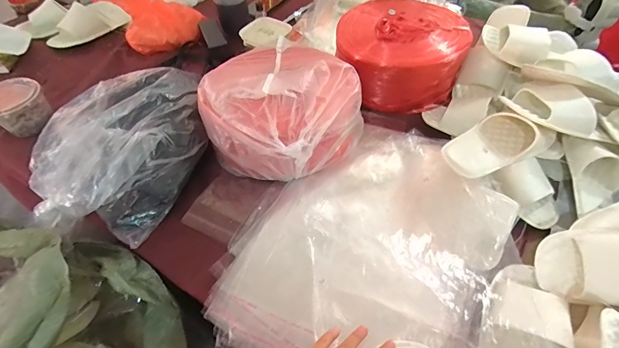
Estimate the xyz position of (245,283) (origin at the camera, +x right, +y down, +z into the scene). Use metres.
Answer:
(-0.096, 0.163, 0.494)

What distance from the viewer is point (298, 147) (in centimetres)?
46.8

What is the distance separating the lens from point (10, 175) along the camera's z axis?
713 millimetres

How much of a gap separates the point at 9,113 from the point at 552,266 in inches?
37.91

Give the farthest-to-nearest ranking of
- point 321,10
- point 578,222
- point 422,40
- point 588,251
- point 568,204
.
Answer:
point 321,10 > point 422,40 > point 568,204 > point 578,222 > point 588,251

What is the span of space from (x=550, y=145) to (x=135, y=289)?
73.9cm

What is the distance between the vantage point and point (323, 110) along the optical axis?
51.8 centimetres

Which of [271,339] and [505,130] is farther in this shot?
[505,130]

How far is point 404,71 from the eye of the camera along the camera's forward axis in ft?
2.21

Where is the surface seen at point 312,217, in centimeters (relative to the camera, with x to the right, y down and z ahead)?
(0.5, 7.0, 53.4)

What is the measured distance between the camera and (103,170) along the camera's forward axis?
0.52 metres

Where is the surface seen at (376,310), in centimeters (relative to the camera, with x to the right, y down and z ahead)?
(9.3, 19.0, 46.0)

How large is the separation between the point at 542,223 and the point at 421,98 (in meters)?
0.32

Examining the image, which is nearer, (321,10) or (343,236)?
(343,236)

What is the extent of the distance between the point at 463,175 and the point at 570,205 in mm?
203

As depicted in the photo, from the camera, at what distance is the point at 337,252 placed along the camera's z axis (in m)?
0.51

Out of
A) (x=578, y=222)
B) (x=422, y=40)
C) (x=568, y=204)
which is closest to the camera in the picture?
(x=578, y=222)

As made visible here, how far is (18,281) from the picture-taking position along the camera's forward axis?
0.49m

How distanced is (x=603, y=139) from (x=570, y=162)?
0.199 ft

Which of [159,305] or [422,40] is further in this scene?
[422,40]

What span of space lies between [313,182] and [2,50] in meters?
0.91

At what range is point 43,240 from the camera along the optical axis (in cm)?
52.8

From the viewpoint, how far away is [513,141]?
0.57 metres
